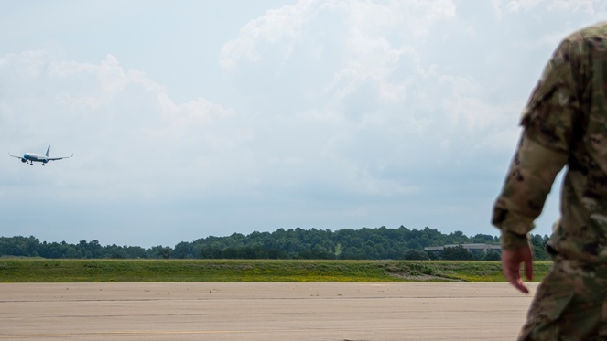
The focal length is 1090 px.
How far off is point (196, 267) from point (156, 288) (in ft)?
83.4

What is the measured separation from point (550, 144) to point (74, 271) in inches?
2261

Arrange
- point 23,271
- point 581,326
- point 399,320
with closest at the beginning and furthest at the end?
point 581,326 < point 399,320 < point 23,271

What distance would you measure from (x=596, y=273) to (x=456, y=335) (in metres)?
10.7

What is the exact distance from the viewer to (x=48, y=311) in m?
20.8

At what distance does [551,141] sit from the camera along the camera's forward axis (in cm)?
410

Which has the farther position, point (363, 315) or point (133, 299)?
point (133, 299)

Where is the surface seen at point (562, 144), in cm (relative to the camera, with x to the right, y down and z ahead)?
(98, -10, 409)

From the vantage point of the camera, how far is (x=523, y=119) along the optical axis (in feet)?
13.6

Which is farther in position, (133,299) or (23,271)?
(23,271)

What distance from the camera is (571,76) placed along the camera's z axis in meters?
4.10

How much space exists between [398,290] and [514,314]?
15838 mm

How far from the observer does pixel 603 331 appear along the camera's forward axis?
4.03 metres

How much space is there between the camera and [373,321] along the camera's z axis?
58.7ft

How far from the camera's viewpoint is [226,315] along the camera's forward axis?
63.0ft

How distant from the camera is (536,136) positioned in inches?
162

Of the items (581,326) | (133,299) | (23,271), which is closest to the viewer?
(581,326)

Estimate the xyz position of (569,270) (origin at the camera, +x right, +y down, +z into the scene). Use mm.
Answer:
(1010, 378, 4110)

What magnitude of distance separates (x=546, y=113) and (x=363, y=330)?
38.4 feet

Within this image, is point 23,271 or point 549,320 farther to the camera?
point 23,271

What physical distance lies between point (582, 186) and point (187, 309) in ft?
59.4

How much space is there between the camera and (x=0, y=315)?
62.0 feet

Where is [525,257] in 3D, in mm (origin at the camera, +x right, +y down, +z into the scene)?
(841, 330, 4114)
